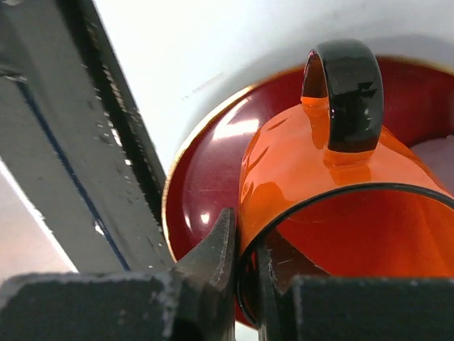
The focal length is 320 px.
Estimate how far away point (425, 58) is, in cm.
20.4
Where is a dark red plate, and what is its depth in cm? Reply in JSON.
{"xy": [201, 187], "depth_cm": 27.4}
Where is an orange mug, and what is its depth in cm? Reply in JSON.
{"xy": [329, 179], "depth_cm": 9.9}
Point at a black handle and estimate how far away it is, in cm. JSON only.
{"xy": [341, 69], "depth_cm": 9.5}
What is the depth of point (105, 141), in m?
0.264
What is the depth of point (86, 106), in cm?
25.0
